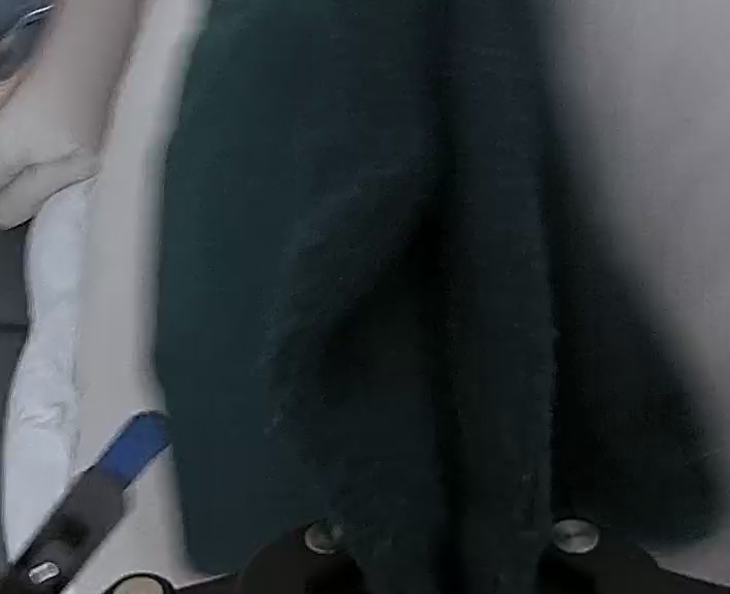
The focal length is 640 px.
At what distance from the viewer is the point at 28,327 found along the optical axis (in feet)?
5.07

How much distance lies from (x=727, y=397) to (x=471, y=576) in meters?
0.05

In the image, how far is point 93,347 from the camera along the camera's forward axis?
85.4 cm

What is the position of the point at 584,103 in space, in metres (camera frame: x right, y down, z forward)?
(0.047, -0.042, 0.127)

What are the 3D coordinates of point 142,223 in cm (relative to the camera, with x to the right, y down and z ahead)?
(-22.3, -7.0, 60.4)

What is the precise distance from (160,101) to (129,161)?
16.9 cm

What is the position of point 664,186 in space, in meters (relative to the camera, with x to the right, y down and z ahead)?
(0.055, -0.020, 0.107)

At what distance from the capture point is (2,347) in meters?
1.49

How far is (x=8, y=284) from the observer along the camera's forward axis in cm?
156.2

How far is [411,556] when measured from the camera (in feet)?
0.26

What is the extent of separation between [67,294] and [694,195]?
1.34m

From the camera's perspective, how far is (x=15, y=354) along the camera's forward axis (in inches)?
58.96

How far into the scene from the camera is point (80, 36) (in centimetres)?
117.8

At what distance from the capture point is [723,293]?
0.309 ft

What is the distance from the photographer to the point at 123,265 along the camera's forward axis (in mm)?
686
